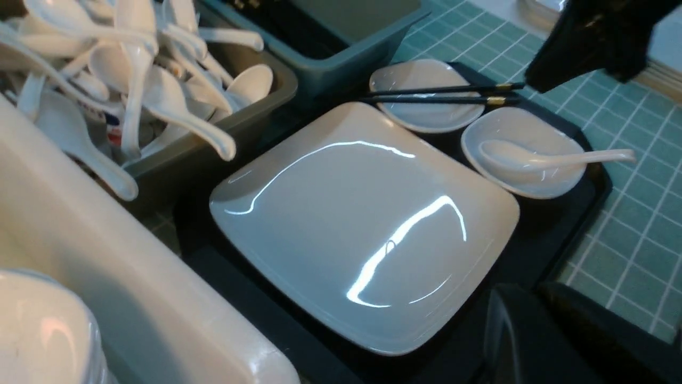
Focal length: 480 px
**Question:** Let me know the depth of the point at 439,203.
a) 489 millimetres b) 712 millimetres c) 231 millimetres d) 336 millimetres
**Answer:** a

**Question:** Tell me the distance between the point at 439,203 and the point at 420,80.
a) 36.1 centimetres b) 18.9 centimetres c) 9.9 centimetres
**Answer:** b

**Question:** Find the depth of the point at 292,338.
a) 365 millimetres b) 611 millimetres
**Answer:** a

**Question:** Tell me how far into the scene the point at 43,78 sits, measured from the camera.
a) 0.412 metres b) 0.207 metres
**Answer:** a

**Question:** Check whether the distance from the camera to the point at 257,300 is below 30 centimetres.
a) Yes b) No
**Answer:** b

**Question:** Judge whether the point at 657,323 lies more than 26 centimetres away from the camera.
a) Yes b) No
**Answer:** a

